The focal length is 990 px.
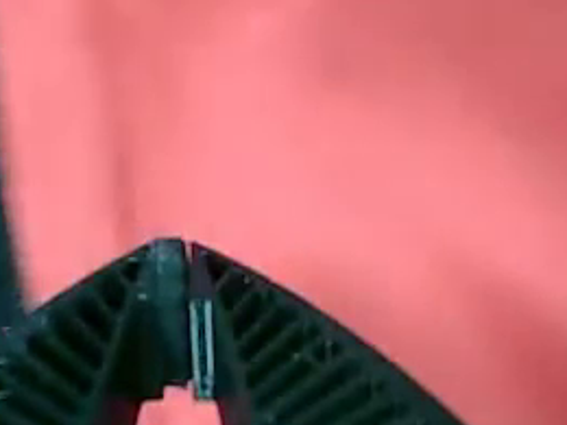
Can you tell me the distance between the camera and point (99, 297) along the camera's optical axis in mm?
118

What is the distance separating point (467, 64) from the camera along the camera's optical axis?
154mm

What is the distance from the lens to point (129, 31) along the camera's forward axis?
154 mm

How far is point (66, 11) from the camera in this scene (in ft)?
0.505

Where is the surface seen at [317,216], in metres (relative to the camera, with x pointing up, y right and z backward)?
(-0.001, 0.005, -0.158)

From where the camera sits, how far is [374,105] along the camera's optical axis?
0.154 metres

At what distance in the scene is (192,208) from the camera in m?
0.156

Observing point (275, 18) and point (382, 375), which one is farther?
point (275, 18)

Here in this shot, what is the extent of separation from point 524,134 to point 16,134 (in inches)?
3.13

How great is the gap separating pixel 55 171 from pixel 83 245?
0.041 feet

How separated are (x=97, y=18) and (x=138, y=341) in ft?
0.194

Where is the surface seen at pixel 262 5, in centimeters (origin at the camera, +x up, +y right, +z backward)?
(3.2, -0.3, -15.3)

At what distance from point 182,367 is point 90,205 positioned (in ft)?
0.133

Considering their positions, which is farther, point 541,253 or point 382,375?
point 541,253

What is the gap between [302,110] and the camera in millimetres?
153

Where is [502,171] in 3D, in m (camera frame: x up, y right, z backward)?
(0.007, 0.034, -0.158)

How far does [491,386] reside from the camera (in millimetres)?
169

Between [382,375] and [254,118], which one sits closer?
[382,375]

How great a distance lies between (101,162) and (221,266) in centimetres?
3.8

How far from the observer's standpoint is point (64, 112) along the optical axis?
15.4cm

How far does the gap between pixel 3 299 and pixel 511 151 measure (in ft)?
0.297
